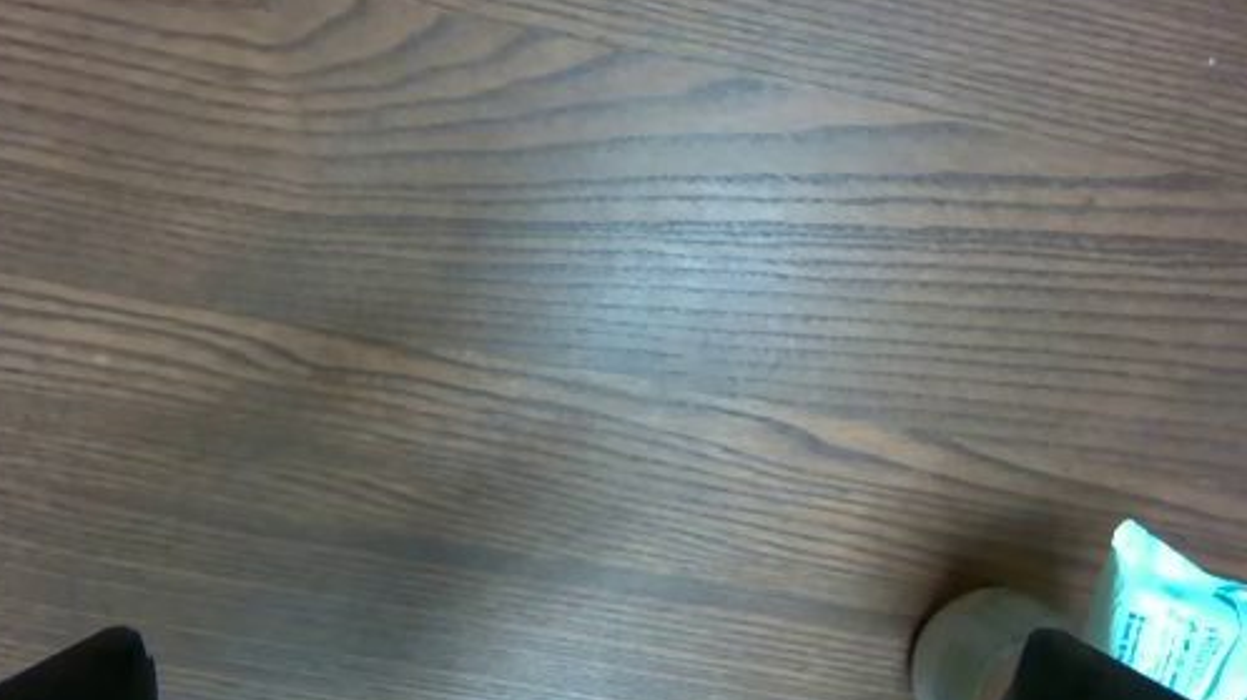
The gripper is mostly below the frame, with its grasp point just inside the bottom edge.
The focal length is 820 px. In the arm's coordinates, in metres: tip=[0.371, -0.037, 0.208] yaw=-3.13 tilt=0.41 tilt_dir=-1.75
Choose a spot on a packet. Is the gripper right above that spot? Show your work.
Packet: pixel (1233, 643)
Where the gripper would land: (520, 442)
Error right in the picture: about 0.283 m
Error up in the picture: about -0.080 m
Picture right, in the arm's axes = (cos(yaw), sin(yaw)) = (cos(-3.13), sin(-3.13)) = (-1.000, -0.012)
Picture up, in the arm's axes = (-sin(yaw), cos(yaw)) = (0.012, -1.000)
Move = error right * picture right + error up * picture up = 0.283 * (-1.000, -0.012) + (-0.080) * (0.012, -1.000) = (-0.284, 0.077) m
New position = tip + move = (0.371, -0.037) + (-0.284, 0.077) = (0.087, 0.040) m
Distance to move = sqrt((-0.284)^2 + 0.077^2) = 0.294 m
Lined up (within 0.02 m)? 0.294 >= 0.02, so no
